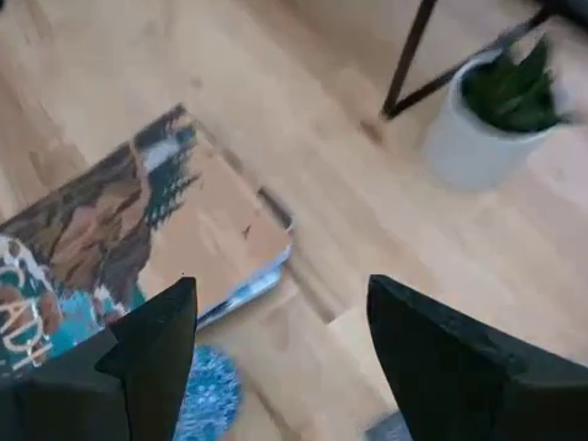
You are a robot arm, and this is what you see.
Q1. If the image gets a direction arrow showing which way the gripper must move to reach the small potted plant near <500, 114>, does it point right or left?
A1. right

Q2. In photo terms, if a rope tied to the small green plant near <505, 87> is pulled leftwards, does the small green plant near <505, 87> move away from the centre or toward the centre?
A2. toward the centre

Q3. Which direction in the camera image, right or left, would you advise sending the gripper so it ends up farther from the small potted plant near <500, 114>?
A3. left

